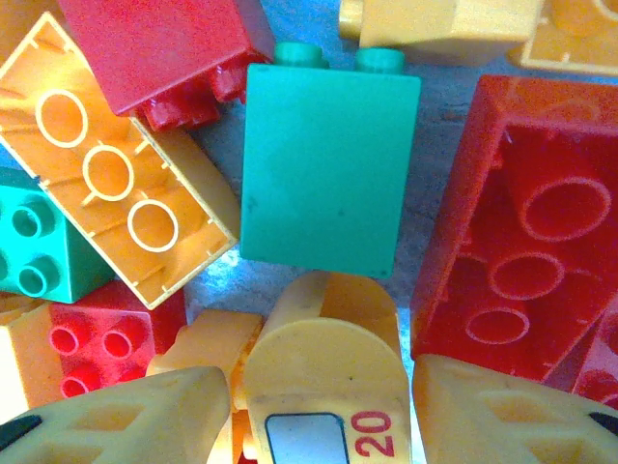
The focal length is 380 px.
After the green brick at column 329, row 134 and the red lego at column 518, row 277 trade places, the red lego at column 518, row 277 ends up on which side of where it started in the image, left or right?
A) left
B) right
A) left

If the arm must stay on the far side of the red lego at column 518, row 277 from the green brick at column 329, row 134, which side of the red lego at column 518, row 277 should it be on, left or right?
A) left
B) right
B) right

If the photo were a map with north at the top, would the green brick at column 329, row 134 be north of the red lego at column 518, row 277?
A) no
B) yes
B) yes

